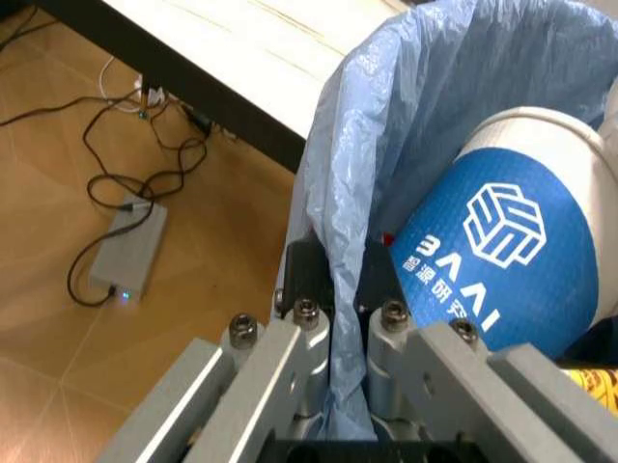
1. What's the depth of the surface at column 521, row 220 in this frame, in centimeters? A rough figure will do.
12 centimeters.
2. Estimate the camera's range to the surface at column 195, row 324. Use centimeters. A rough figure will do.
Roughly 95 centimeters from the viewpoint.
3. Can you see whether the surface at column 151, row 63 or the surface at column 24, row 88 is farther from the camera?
It's the surface at column 24, row 88.
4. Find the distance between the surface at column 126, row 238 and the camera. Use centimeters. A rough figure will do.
93 centimeters or so.
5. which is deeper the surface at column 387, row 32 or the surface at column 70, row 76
The surface at column 70, row 76 is more distant.
